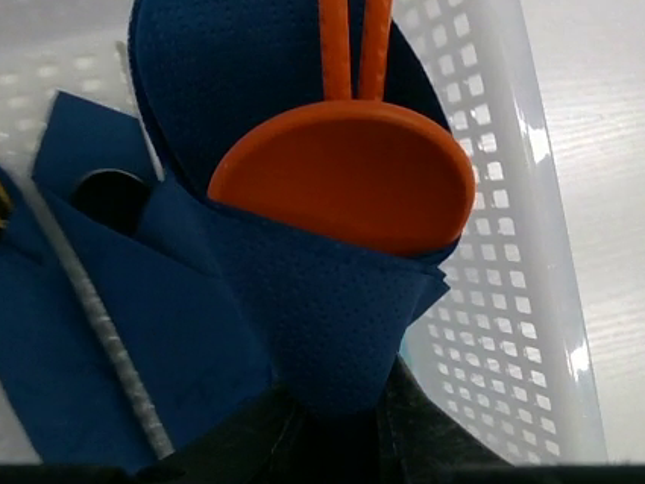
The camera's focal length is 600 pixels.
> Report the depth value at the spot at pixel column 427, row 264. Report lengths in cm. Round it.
9 centimetres
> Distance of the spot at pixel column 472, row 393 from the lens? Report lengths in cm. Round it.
27 centimetres
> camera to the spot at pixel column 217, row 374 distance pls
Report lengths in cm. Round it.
25 centimetres
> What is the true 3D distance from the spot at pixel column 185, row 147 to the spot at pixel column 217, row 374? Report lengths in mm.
175 millimetres
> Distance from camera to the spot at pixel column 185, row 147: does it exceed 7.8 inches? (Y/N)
N
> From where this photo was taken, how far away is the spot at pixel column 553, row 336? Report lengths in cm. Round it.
21 centimetres
